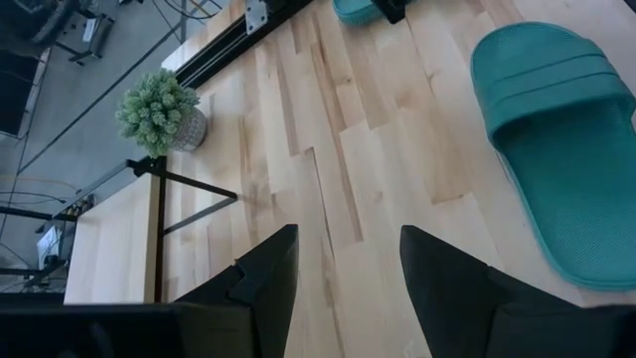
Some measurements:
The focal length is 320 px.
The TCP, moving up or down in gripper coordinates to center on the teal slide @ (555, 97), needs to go 3.2cm up.
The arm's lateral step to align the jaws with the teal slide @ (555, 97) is 17.7cm right.
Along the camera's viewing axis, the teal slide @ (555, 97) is 25.4cm out.
